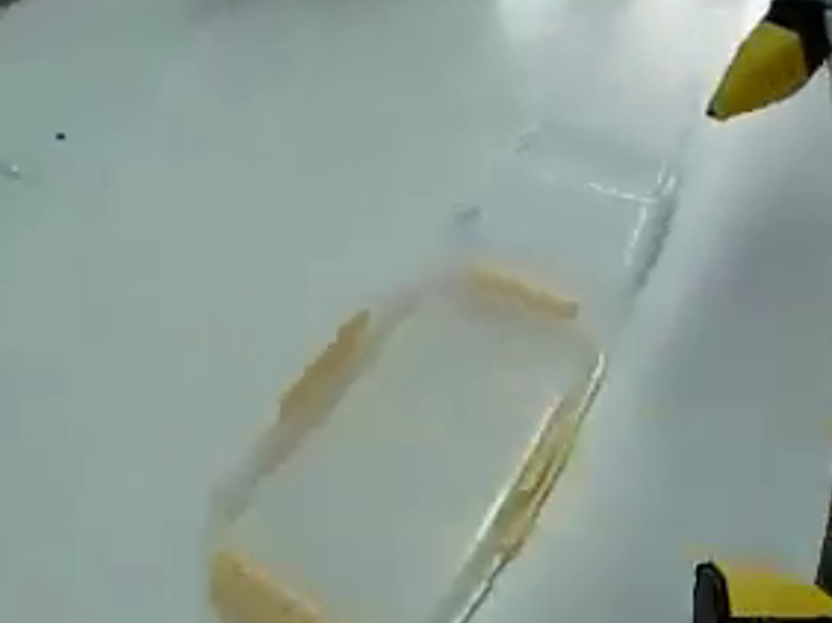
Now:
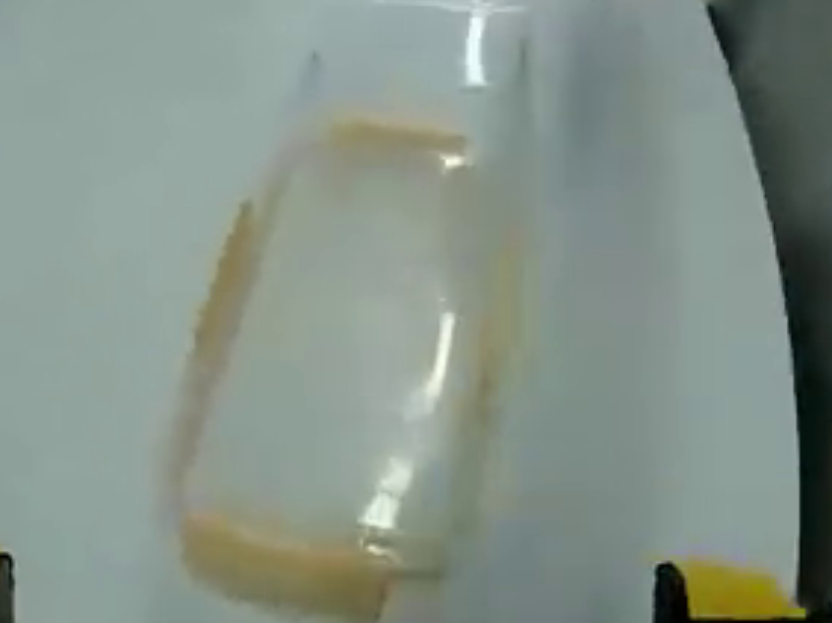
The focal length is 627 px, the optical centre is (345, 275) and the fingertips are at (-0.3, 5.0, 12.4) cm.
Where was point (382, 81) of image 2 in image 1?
[525, 243]
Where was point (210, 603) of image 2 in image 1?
out of view
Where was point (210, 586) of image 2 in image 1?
out of view
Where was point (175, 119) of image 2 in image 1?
[339, 223]
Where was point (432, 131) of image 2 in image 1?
[548, 295]
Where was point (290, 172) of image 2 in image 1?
[418, 300]
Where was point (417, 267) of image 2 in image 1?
[499, 404]
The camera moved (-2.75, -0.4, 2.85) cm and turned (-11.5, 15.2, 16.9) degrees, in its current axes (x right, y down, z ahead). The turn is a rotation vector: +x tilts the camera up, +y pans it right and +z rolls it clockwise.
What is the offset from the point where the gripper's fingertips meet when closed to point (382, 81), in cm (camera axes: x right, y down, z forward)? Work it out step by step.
In image 1: (525, 243)
Lens distortion: too large to triangulate
Estimated depth ~ 31.1 cm
Right of the camera ~ 1.9 cm
Down from the camera ~ -10.0 cm
From the fingertips = (right, down, depth) - fingertips = (1.9, -10.0, 31.1) - (-0.3, 5.0, 12.4) = (2.2, -15.0, 18.7) cm
If I closed now, would that point be between the fingertips? no
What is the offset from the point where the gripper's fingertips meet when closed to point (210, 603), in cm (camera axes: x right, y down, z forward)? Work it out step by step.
In image 1: out of view, so can't triangulate
Estimated depth ~ 18.3 cm
Right of the camera ~ -4.4 cm
Down from the camera ~ 10.8 cm
From the fingertips = (right, down, depth) - fingertips = (-4.4, 10.8, 18.3) - (-0.3, 5.0, 12.4) = (-4.1, 5.8, 5.9) cm
If I closed now, would that point be between the fingertips? no
